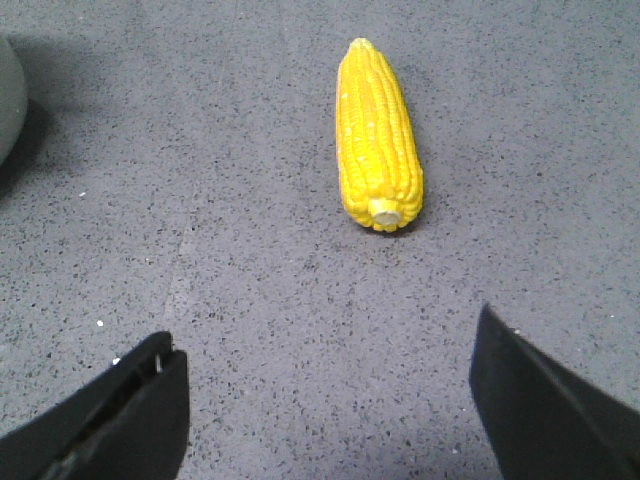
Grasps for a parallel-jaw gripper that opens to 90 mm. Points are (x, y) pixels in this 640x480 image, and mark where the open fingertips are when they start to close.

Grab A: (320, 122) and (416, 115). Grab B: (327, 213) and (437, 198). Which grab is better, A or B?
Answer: A

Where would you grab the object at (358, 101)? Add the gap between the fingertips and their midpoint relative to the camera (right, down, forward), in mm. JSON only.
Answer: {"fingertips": [[321, 129], [418, 124]], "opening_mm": 68, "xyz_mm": [38, -72, 350]}

